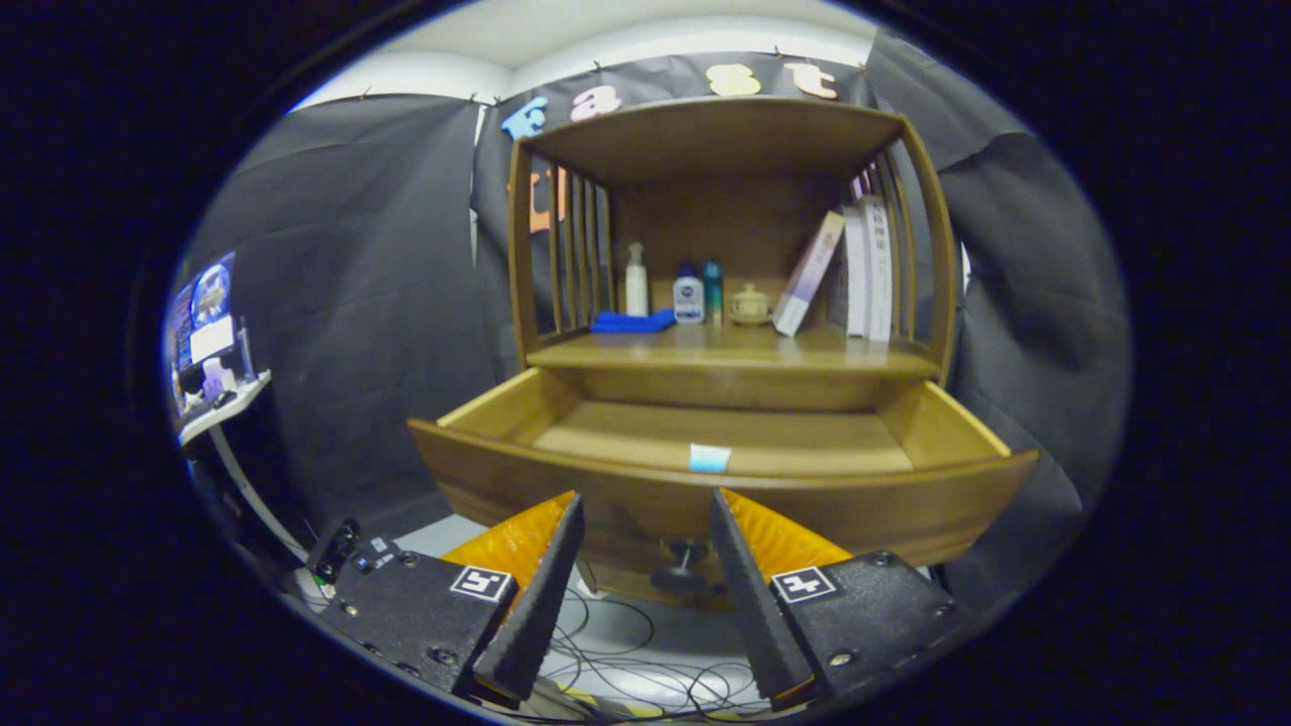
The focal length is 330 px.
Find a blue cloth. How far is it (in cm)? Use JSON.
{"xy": [632, 322], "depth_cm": 58.9}
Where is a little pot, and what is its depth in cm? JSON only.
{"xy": [749, 305], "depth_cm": 57.2}
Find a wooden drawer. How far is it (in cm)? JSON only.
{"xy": [504, 474], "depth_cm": 18.7}
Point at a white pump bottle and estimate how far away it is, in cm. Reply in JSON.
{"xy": [636, 281], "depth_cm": 65.3}
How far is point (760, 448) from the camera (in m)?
0.378
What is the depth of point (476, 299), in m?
1.052
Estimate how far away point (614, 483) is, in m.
0.162
